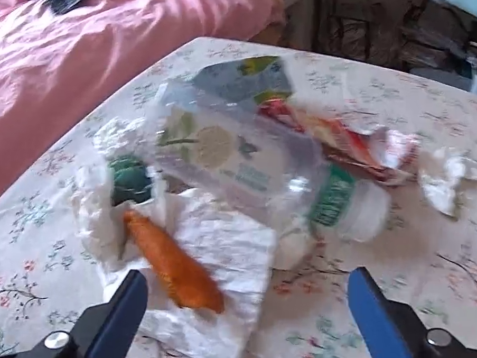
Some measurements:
Q: Is pulling the orange wrapper to the right in the photo a way to move it away from the bottle at (x=248, y=165)?
Options: no | yes
A: no
Q: Is a leftward move in the image the correct choice for getting from the bottle at (x=248, y=165) to the orange wrapper?
Options: no | yes
A: yes
